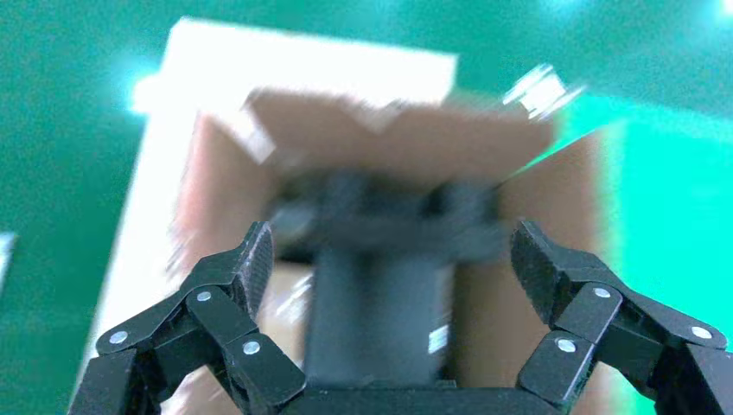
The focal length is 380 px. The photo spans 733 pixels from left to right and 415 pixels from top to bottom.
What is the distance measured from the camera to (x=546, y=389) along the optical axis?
73 mm

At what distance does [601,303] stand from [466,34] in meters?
0.437

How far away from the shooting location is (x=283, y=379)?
0.254 ft

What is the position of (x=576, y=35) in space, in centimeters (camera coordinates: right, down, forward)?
(25.8, -21.8, 45.9)

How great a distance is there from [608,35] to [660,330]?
1.624 ft

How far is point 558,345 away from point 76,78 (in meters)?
0.572

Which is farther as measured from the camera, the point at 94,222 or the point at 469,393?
the point at 94,222

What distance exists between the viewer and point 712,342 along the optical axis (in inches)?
3.48

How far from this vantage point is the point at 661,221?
44.3 cm

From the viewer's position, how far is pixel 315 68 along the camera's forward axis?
0.448 meters

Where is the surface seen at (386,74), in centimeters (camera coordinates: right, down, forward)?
(2.3, -16.4, 44.9)

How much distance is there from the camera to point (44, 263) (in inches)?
17.23

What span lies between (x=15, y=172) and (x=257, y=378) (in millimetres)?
544

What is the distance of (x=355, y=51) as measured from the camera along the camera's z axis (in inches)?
17.73

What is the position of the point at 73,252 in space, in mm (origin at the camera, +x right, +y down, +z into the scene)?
(-346, 48, 438)

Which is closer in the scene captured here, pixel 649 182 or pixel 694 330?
pixel 694 330

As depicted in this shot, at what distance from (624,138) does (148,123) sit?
572 millimetres

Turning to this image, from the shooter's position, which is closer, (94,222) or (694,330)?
(694,330)

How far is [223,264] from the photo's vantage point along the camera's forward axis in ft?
0.400

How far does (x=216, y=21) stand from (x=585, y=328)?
0.508 meters

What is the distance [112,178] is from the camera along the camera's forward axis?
0.443m
